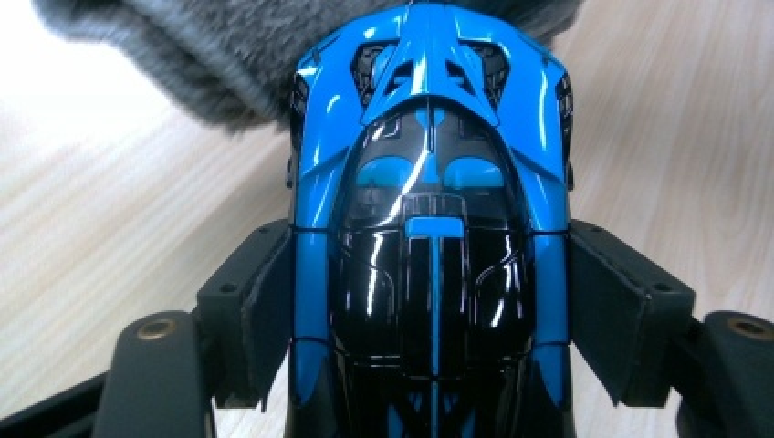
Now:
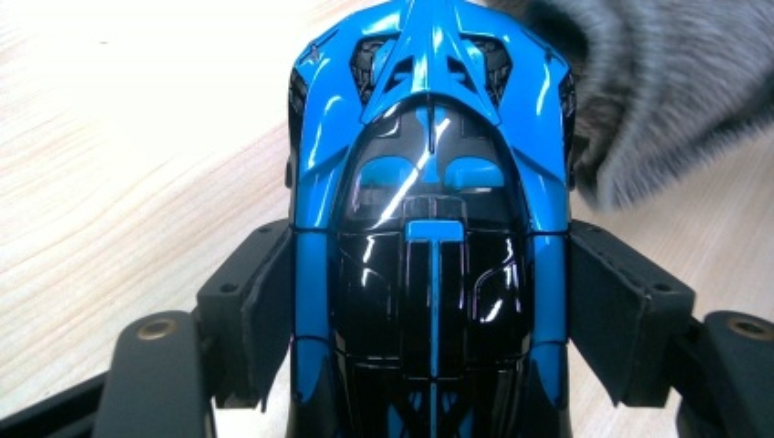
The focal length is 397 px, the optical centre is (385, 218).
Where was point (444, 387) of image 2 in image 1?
moved
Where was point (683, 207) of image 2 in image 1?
hidden
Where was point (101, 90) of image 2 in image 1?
out of view
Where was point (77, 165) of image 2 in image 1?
out of view
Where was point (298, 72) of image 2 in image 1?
moved
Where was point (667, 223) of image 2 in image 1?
hidden
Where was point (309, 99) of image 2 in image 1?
moved
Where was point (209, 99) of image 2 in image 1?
[20, 152]
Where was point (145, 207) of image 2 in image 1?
out of view
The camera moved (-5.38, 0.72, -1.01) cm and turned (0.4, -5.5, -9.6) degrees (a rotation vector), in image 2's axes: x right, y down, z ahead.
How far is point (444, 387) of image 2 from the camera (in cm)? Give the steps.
Same point in image 1: it moved, so can't triangulate
Depth ≈ 6.9 cm
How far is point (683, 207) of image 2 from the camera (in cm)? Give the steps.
Same point in image 1: hidden, so can't triangulate
Depth ≈ 21.0 cm
